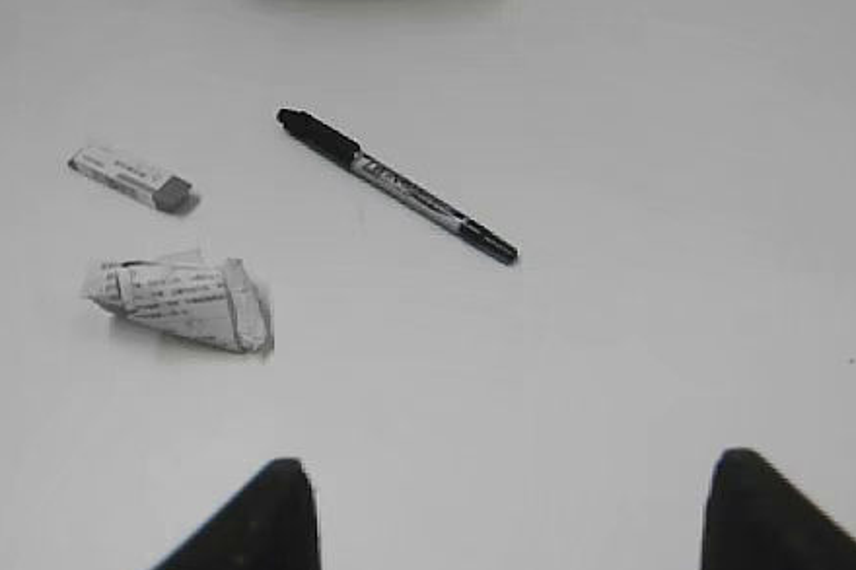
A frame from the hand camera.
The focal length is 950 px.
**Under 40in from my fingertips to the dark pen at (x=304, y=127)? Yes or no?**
Yes.

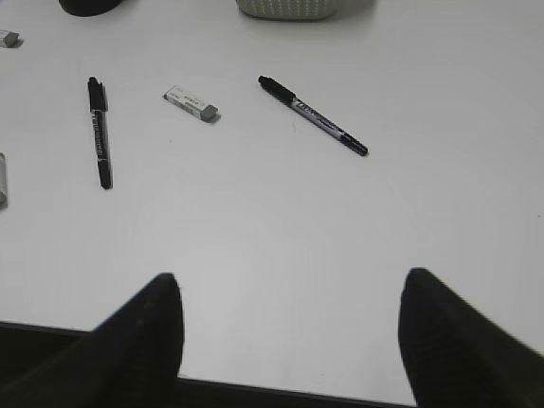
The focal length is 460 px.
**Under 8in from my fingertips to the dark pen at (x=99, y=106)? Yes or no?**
No.

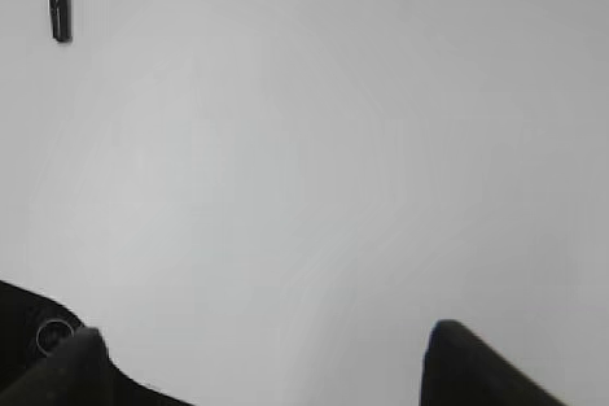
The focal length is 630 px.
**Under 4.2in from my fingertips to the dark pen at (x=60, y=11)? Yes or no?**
No.

